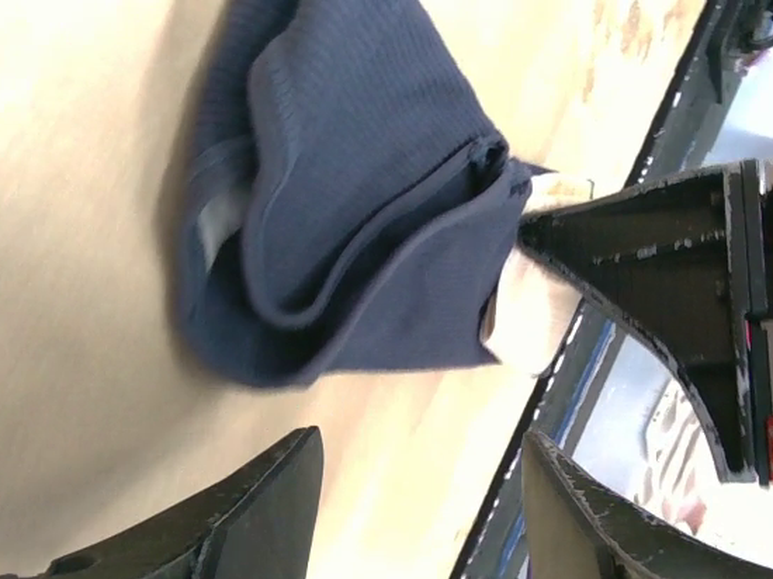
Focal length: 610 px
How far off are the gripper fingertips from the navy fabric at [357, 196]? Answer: 6.6 cm.
